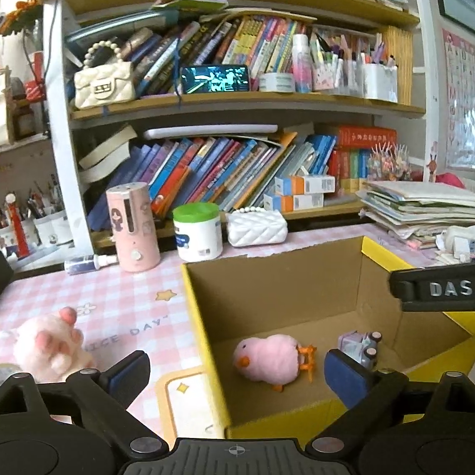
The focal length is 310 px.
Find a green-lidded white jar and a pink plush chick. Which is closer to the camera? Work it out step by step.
Green-lidded white jar: at (196, 231), depth ≈ 58.0 cm
Pink plush chick: at (268, 358), depth ≈ 31.2 cm
Compare the depths: 31.2 < 58.0
Answer: pink plush chick
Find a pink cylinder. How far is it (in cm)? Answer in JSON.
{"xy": [133, 227], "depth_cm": 54.9}
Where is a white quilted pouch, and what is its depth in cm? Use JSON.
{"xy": [257, 228], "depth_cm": 64.1}
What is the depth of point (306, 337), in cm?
40.1
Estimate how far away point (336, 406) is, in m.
0.173
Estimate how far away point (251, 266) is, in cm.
36.4
